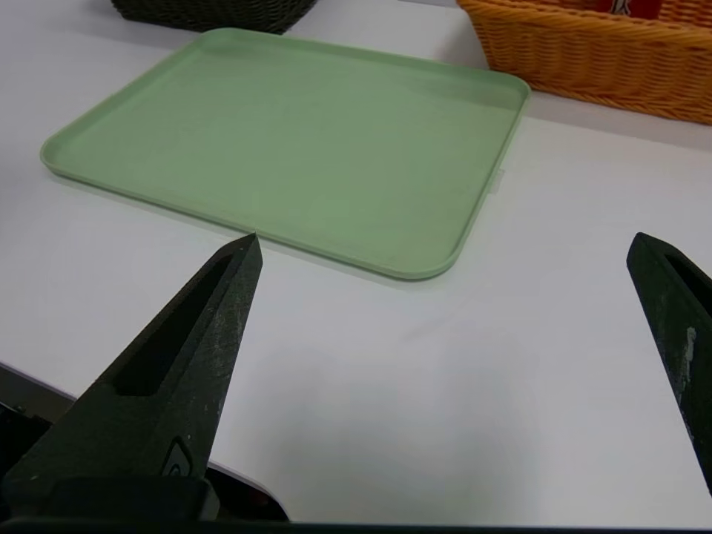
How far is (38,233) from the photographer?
1.288 ft

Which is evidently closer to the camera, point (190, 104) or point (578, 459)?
point (578, 459)

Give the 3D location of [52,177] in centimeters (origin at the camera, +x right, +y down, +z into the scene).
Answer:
(-26.0, -7.7, 43.9)

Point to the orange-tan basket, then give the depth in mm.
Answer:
(650, 70), 371 mm

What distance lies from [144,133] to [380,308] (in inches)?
11.80

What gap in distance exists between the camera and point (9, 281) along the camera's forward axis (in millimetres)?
363

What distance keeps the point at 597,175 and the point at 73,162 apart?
0.446 m

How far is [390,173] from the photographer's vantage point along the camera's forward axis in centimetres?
39.0

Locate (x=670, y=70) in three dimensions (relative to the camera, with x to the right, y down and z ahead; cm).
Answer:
(25.3, -15.8, 36.2)

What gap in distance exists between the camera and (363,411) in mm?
266

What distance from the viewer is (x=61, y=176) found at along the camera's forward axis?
1.432ft

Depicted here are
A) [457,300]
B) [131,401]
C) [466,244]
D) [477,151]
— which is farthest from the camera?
[477,151]

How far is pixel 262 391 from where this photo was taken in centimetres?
28.1

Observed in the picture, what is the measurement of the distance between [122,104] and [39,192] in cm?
12.8

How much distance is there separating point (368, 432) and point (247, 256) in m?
0.174

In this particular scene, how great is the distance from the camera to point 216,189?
40.1cm

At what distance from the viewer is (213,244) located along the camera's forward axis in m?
0.364

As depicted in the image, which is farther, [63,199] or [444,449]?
[63,199]
